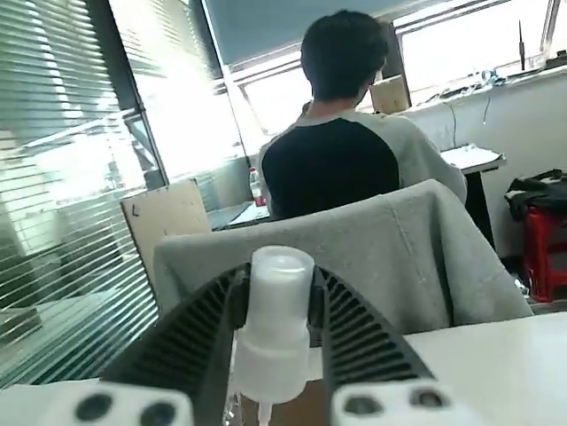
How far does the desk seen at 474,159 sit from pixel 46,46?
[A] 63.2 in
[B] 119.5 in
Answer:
A
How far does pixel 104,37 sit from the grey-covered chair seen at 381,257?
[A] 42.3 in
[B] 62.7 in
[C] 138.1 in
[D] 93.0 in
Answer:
B
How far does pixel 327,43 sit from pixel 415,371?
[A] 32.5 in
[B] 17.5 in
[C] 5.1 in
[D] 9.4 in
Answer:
A
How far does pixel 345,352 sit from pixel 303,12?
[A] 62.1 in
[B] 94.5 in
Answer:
B
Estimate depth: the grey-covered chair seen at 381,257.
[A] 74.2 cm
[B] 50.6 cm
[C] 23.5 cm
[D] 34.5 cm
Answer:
B
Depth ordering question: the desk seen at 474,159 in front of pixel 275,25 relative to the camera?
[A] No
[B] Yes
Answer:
B
